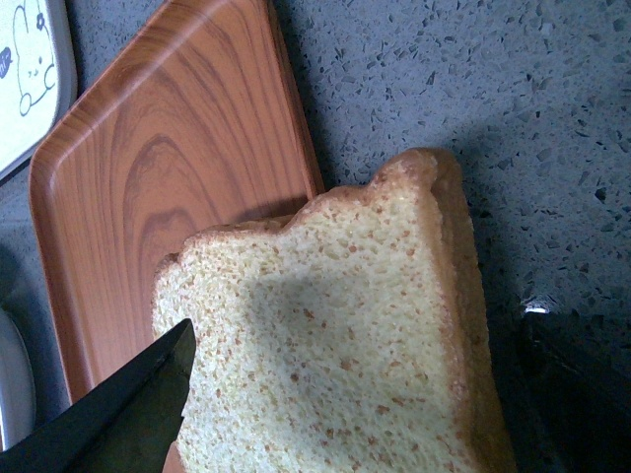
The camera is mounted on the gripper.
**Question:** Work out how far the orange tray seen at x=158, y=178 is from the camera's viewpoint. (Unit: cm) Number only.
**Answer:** 18.3

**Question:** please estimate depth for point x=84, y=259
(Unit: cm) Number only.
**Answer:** 23.7

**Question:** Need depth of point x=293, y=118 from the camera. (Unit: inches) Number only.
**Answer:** 4.8

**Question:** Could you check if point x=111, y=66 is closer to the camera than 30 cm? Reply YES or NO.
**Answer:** YES

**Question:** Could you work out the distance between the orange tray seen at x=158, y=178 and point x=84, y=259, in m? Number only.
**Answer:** 0.095

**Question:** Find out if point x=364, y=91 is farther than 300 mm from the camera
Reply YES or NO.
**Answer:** NO

